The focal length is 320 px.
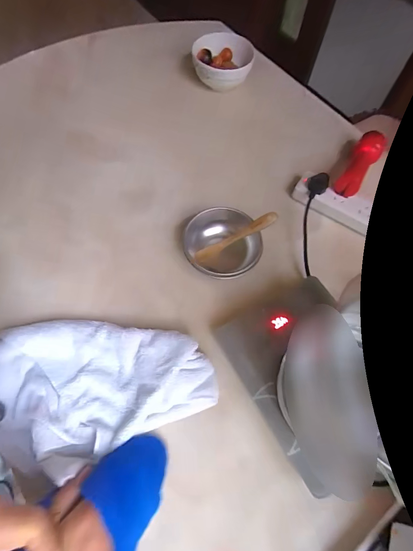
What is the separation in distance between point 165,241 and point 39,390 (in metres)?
0.28

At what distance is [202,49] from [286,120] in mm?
235

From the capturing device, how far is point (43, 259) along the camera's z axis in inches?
20.23

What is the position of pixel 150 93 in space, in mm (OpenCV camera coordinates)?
(-140, -456, 797)

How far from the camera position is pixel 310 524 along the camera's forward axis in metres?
0.37

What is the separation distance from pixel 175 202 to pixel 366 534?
0.52 m

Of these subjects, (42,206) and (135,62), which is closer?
(42,206)

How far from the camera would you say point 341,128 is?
2.118 feet

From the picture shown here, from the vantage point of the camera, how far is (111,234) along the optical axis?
0.53 metres

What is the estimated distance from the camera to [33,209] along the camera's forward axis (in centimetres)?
57.0

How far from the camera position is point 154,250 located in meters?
0.51

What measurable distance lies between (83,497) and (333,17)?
2.25 m

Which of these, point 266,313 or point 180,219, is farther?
point 180,219

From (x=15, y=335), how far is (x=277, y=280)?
0.38 metres

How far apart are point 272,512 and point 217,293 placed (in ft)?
0.92

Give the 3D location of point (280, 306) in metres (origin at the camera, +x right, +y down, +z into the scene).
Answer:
(0.108, 0.045, 0.463)

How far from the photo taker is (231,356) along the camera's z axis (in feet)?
1.44

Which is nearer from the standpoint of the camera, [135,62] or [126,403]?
[126,403]

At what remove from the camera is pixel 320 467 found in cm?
37.4

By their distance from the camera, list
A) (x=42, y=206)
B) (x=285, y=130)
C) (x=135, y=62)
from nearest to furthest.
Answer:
1. (x=42, y=206)
2. (x=285, y=130)
3. (x=135, y=62)

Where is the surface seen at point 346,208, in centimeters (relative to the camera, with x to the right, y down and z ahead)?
(24.1, -11.4, 54.8)

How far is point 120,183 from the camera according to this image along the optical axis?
1.876ft

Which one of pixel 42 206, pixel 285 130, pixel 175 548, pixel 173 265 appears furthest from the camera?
pixel 285 130
